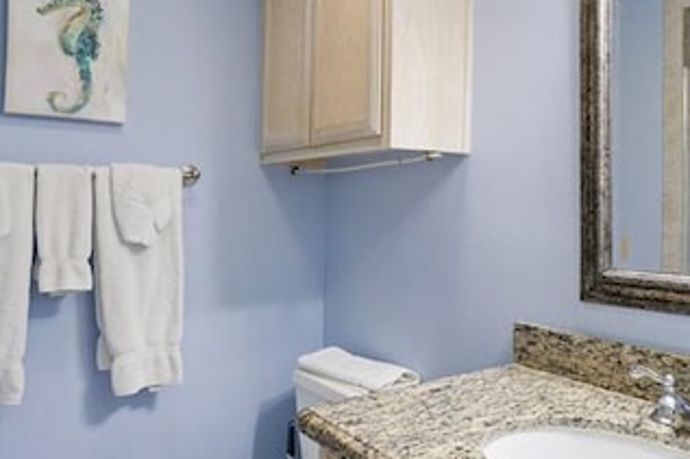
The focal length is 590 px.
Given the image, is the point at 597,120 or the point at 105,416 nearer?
the point at 597,120

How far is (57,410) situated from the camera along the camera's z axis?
1.82 m

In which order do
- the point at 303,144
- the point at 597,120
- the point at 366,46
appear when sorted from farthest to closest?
the point at 303,144 > the point at 366,46 > the point at 597,120

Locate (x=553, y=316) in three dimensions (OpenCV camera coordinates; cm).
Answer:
(49, 20, 137)

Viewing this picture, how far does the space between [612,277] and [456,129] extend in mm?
567

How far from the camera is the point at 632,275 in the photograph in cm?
119

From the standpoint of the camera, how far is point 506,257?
149 cm

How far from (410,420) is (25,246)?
1200 mm

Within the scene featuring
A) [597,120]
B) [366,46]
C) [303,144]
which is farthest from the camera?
[303,144]

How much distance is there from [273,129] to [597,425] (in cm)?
135

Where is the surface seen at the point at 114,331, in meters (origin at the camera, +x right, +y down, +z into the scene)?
(-0.67, 0.30, 1.80)

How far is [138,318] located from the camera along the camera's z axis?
1.83 m

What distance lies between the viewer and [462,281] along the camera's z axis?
1622 mm

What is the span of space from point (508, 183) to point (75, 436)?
147 centimetres

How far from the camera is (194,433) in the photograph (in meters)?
2.04

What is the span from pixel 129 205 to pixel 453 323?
1.01 meters

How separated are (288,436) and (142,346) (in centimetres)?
64

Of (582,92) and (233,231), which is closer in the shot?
(582,92)

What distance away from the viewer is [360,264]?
205cm

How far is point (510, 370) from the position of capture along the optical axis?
138 centimetres

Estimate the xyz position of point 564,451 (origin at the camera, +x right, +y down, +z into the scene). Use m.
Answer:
(0.39, 0.39, 1.05)

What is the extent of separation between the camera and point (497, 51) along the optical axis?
4.90ft

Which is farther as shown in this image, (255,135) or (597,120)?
(255,135)
